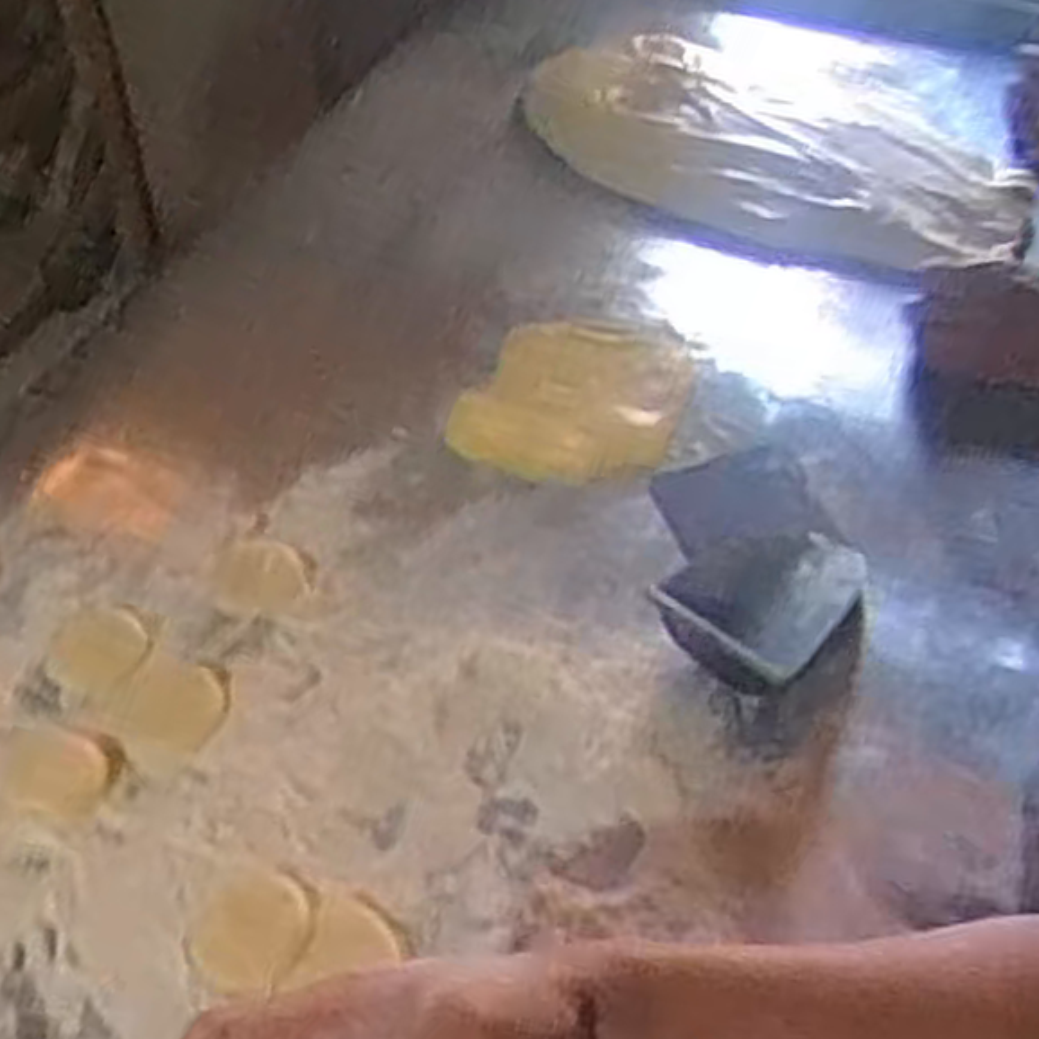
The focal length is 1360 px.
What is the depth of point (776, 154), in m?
1.016
